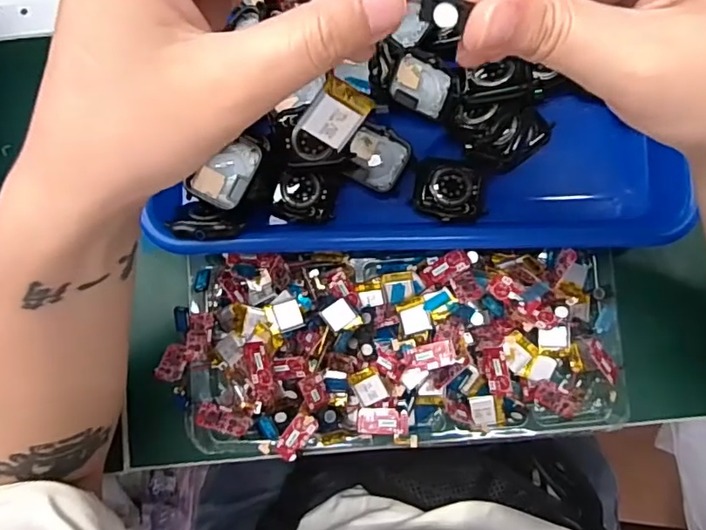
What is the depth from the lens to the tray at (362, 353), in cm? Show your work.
Edge pixels: (159, 362), (621, 353)
Actual size across the line of sight ≈ 27.8 cm
Size in pixels = √((621 − 159)² + (362 − 353)²) = 462 px
Focal length ≈ 550 px
Distance = focal length × actual size ÷ size in pixels = 550 × 27.8 ÷ 462 = 33.1 cm
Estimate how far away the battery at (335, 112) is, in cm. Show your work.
Edge pixels: (353, 87), (320, 141)
Actual size across the line of sight ≈ 2.1 cm
Size in pixels = √((353 − 320)² + (141 − 87)²) = 63 px
Distance = focal length × actual size ÷ size in pixels = 550 × 2.1 ÷ 63 = 18.3 cm
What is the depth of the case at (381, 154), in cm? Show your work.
Edge pixels: (392, 130), (361, 185)
Actual size across the line of sight ≈ 3.9 cm
Size in pixels = √((392 − 361)² + (185 − 130)²) = 63 px
Distance = focal length × actual size ÷ size in pixels = 550 × 3.9 ÷ 63 = 34.0 cm
